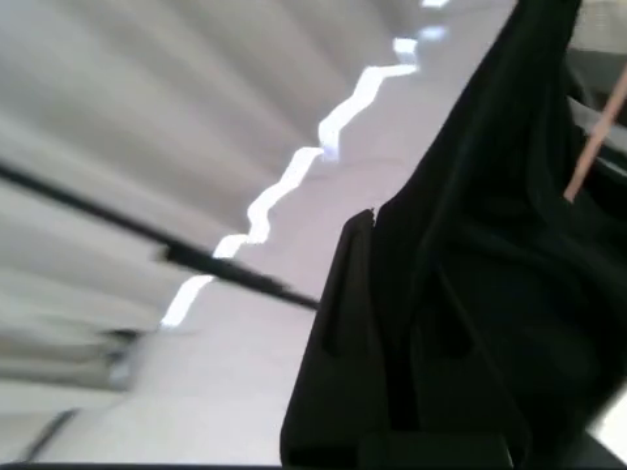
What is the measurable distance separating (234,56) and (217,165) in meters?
0.348

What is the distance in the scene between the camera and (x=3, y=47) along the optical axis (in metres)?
0.952

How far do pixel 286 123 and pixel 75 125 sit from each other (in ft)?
2.050

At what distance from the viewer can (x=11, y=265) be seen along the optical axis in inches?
47.90

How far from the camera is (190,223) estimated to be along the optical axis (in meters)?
1.477

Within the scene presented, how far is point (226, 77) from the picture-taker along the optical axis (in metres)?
1.252

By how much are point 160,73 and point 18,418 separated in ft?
4.383

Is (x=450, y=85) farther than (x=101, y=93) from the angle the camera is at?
Yes

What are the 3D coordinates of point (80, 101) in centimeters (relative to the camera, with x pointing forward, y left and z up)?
(108.9, 57.2, 33.0)

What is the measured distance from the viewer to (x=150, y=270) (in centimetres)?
154.6

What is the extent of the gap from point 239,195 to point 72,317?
667 millimetres

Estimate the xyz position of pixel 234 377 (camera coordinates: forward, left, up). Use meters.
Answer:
(1.404, 0.254, -0.465)

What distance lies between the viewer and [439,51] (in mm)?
1381

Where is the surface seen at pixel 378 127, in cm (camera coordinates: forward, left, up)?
(143.0, -22.0, 36.2)

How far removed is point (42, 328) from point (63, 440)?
645 mm

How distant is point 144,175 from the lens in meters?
1.285

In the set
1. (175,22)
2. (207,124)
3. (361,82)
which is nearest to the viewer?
(175,22)

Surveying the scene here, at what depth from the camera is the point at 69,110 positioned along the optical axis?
42.82 inches

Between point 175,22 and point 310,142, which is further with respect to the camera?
point 310,142

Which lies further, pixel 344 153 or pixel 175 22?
pixel 344 153

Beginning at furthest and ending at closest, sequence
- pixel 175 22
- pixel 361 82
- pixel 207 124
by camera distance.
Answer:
pixel 361 82
pixel 207 124
pixel 175 22

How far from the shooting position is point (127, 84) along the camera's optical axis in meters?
1.128

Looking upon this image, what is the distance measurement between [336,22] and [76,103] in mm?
783
